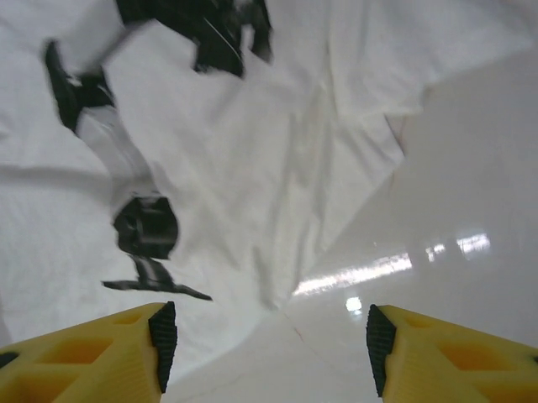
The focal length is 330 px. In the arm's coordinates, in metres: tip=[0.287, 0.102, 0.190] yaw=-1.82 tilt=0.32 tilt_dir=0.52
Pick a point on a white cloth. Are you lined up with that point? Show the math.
White cloth: pixel (264, 174)
Spot straight below the gripper: (320, 193)
Gap right in the image ≈ -0.046 m
Gap up in the image ≈ 0.013 m
Image right, in the arm's axes = (cos(yaw), sin(yaw)) = (cos(-1.82), sin(-1.82)) = (-0.247, -0.969)
Image up, in the arm's axes = (-sin(yaw), cos(yaw)) = (0.969, -0.247)
Move = gap right × image right + gap up × image up = -0.046 × (-0.247, -0.969) + 0.013 × (0.969, -0.247) = (0.024, 0.041) m
Goal = tip + move = (0.287, 0.102) + (0.024, 0.041) = (0.311, 0.143) m
Length of the move = √(0.024² + 0.041²) = 0.048 m
Lined up (within 0.02 m)? 0.048 ≥ 0.02, so no
